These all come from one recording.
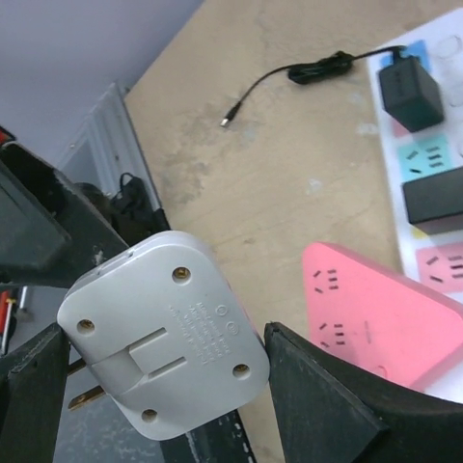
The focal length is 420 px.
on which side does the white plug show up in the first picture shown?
left
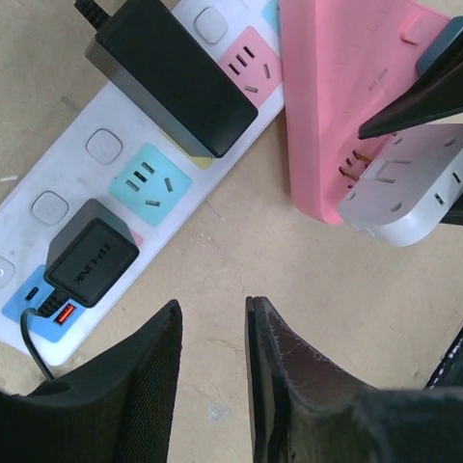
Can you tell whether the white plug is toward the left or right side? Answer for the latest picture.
right
